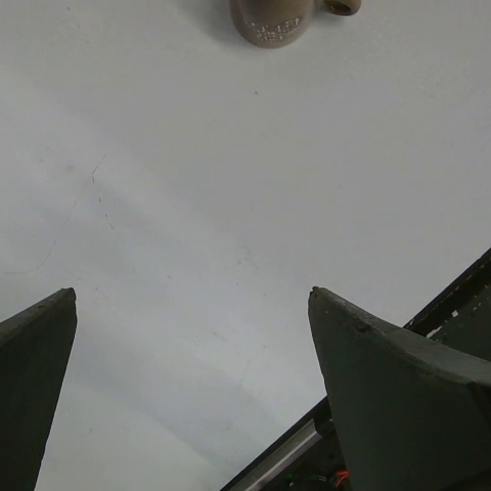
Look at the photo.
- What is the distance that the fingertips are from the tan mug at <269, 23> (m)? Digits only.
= 0.21
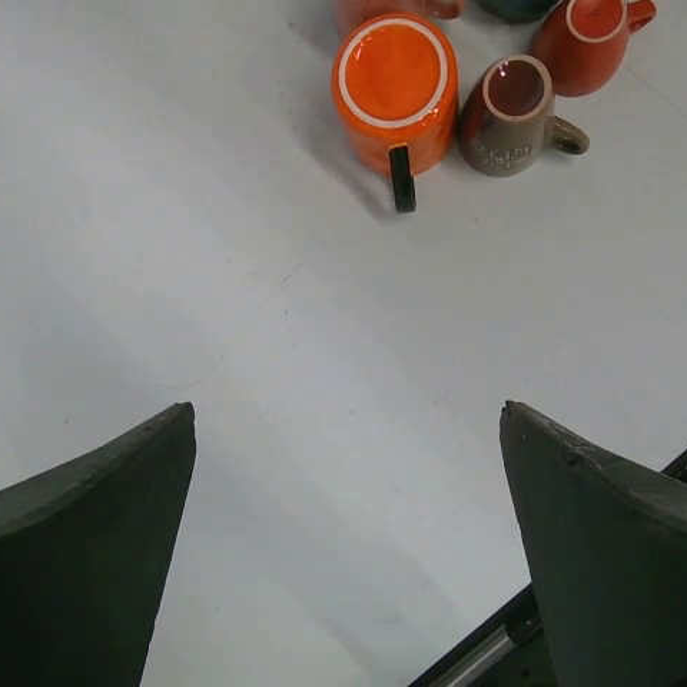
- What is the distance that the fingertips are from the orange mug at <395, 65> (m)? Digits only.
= 0.29
